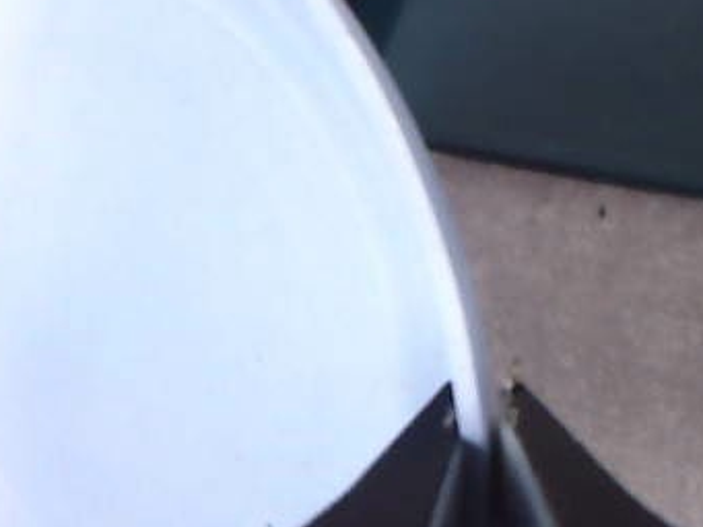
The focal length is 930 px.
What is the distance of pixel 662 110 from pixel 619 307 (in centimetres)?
8.2

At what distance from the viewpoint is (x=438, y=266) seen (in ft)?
0.372

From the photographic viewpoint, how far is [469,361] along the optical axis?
4.47 inches

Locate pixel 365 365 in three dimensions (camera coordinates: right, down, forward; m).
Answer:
(0.002, 0.017, 0.157)

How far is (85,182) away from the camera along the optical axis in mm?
187

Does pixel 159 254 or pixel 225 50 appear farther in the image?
pixel 159 254

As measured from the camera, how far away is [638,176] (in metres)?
0.350

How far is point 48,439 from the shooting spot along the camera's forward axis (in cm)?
21.0

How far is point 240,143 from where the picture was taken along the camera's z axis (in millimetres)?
162

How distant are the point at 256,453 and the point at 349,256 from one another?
46 millimetres

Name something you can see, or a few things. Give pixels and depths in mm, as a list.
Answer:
- blue plate (77,192): 189 mm

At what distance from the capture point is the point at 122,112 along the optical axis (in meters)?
0.176

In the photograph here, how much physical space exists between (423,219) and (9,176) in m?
0.114

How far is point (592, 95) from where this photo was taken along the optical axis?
0.370m

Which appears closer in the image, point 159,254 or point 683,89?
point 159,254

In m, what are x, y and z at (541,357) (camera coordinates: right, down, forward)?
(0.072, 0.036, 0.350)

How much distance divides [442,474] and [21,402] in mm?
136

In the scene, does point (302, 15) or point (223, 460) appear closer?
point (302, 15)
